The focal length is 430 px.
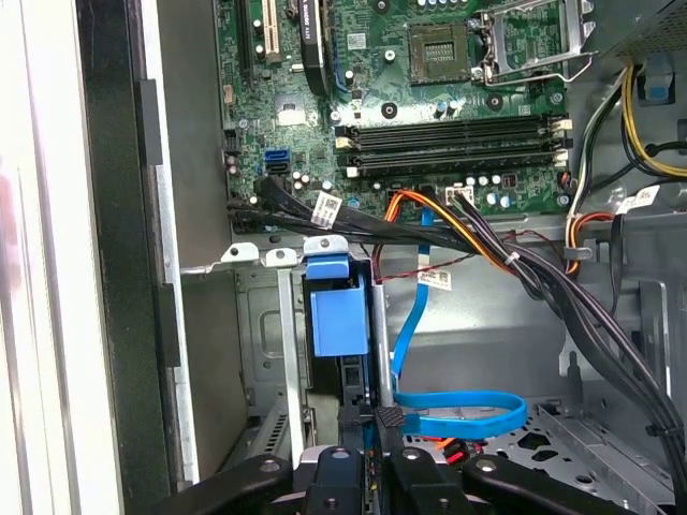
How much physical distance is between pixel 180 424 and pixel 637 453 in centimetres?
25.7

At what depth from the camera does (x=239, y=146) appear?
0.998 feet

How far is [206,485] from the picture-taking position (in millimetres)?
99

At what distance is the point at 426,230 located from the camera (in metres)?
0.258

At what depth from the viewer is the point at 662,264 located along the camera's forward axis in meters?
0.217

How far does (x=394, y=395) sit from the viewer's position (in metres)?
0.185

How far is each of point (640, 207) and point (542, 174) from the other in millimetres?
84

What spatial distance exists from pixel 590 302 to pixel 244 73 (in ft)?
0.886

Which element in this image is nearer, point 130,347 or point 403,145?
point 130,347

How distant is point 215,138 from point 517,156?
20.6cm

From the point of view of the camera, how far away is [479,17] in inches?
11.76

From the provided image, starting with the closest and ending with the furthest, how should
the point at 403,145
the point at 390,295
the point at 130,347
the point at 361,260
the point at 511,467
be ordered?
the point at 511,467 < the point at 130,347 < the point at 361,260 < the point at 403,145 < the point at 390,295

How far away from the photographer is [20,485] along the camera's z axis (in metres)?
0.344

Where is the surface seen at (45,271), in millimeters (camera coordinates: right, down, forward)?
(-236, 8, 337)

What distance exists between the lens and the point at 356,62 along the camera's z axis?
30.5cm

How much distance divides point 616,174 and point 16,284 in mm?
469

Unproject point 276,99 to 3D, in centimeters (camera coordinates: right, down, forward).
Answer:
(-4.6, -11.8, 30.6)

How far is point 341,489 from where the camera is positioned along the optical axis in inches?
3.67

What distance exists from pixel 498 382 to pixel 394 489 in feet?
0.804

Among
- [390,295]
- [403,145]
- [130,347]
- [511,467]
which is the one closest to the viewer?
[511,467]

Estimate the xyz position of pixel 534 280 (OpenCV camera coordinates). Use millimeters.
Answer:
(112, 11, 246)

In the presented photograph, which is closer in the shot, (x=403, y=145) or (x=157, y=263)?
(x=157, y=263)

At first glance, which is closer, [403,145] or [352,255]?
[352,255]
